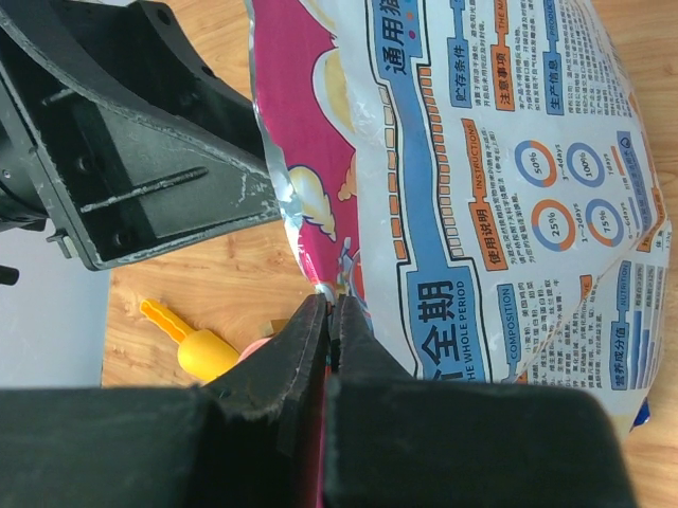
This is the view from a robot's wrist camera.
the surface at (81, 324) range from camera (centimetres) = 85.7
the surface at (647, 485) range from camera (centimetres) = 32.7
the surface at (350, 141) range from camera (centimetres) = 16.1
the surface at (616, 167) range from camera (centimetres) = 23.2
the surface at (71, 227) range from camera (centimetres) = 16.6
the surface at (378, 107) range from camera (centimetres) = 16.9
